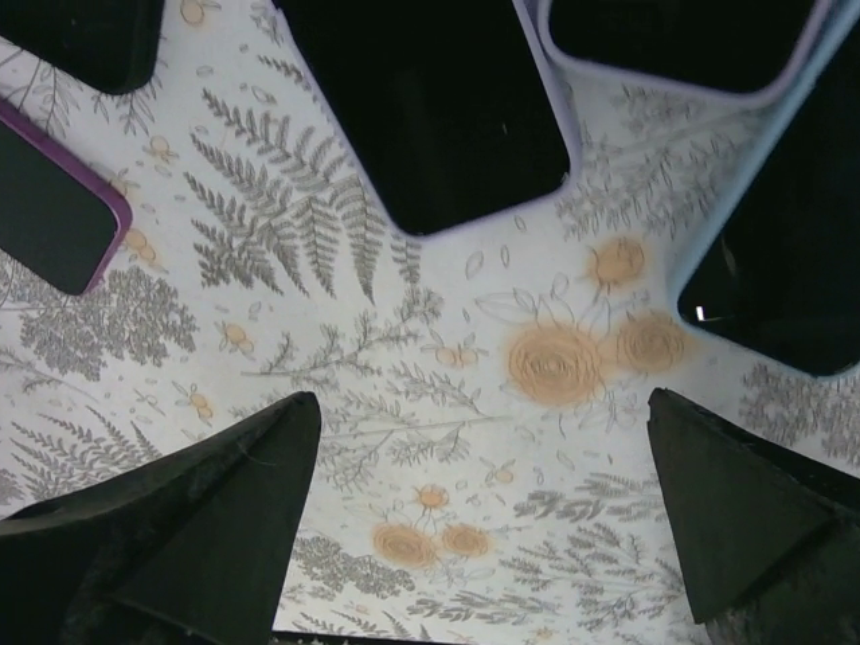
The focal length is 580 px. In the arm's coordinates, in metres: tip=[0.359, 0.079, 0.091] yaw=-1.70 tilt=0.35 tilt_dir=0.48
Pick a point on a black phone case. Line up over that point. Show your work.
Black phone case: pixel (93, 36)
Spot straight below the gripper: (532, 248)
Gap right in the image ≈ -0.160 m
Gap up in the image ≈ 0.072 m
Image right, in the arm's axes = (cos(yaw), sin(yaw)) = (cos(-1.70), sin(-1.70)) = (-0.129, -0.992)
Image up, in the arm's axes = (-sin(yaw), cos(yaw)) = (0.992, -0.129)
Move = gap right × image right + gap up × image up = -0.160 × (-0.129, -0.992) + 0.072 × (0.992, -0.129) = (0.092, 0.149) m
Target = tip + move = (0.359, 0.079) + (0.092, 0.149) = (0.451, 0.228) m
Distance to move = √(0.092² + 0.149²) = 0.175 m
Lined up to begin with (within 0.02 m)? 0.175 ≥ 0.02, so no
